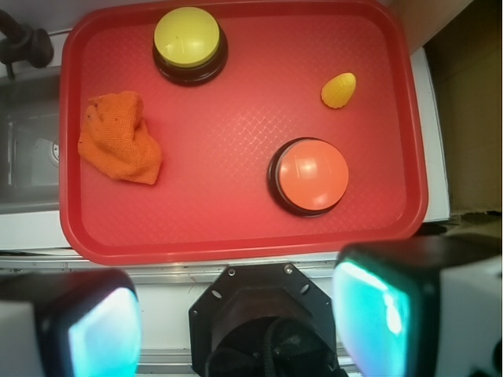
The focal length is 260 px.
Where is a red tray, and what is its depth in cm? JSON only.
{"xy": [236, 235], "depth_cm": 29.8}
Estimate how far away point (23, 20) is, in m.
0.288
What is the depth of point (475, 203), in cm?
28.0
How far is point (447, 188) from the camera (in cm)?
30.8
